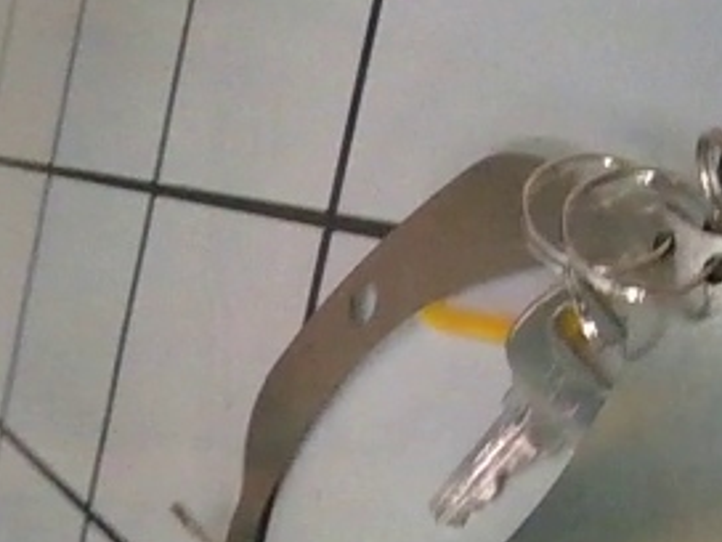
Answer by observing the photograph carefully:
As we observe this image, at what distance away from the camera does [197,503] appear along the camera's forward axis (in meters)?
0.260

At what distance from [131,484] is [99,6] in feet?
0.588

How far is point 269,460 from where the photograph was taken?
234mm

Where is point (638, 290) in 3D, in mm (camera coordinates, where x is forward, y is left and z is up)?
(155, -41, -3)

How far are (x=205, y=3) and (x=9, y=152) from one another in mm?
178

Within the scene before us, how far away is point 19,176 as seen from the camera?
1.405 feet

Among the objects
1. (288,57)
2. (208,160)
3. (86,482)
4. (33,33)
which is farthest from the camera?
(33,33)

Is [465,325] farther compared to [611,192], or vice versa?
[465,325]

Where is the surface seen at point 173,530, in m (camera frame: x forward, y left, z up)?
(0.268, 0.049, -0.067)

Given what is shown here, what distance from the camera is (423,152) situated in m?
0.208

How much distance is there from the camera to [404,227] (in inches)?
8.12

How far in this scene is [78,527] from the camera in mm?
320

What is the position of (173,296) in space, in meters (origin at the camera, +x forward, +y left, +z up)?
(0.292, 0.052, -0.007)

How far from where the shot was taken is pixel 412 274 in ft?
0.661

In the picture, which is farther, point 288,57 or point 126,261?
point 126,261

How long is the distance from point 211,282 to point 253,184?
0.030 meters

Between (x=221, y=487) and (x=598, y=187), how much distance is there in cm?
12.8

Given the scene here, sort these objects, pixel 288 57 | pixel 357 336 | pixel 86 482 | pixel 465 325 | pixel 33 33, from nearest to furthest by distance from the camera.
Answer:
pixel 465 325 < pixel 357 336 < pixel 288 57 < pixel 86 482 < pixel 33 33

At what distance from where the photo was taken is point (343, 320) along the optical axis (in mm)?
218

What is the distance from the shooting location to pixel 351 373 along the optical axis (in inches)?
8.43

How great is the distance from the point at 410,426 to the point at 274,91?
103 mm

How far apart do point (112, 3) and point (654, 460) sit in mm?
282
